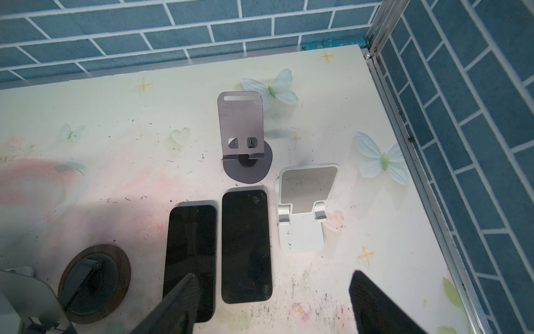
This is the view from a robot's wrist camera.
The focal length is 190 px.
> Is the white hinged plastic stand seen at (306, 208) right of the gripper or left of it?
It's right for the white hinged plastic stand seen at (306, 208).
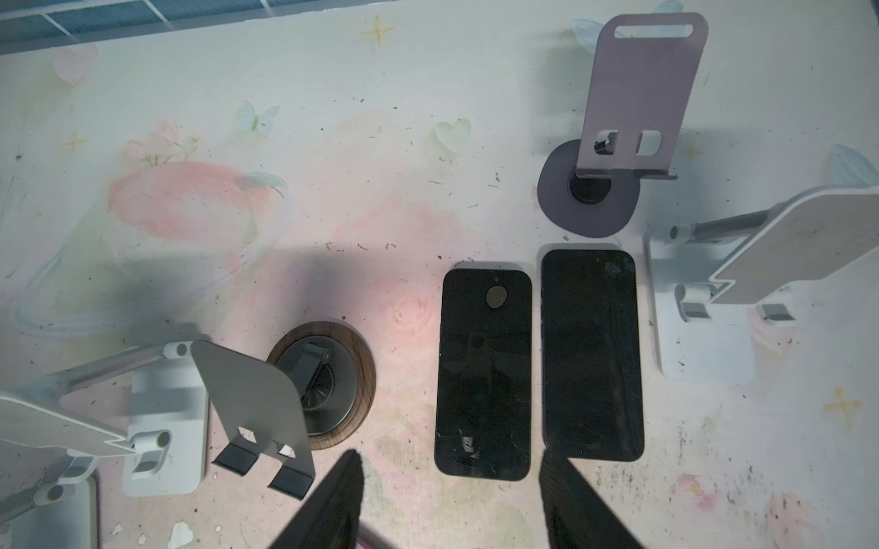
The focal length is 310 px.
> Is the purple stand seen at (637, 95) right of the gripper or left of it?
It's right for the purple stand seen at (637, 95).
